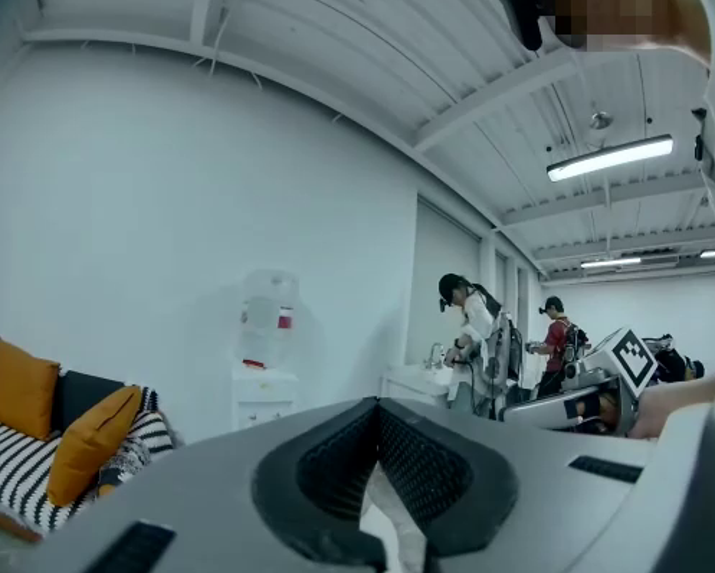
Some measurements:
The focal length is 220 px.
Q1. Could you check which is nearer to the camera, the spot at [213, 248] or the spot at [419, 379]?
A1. The spot at [213, 248]

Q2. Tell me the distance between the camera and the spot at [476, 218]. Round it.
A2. Roughly 2.7 meters

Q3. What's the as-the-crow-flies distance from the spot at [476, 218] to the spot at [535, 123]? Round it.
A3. Roughly 1.5 meters

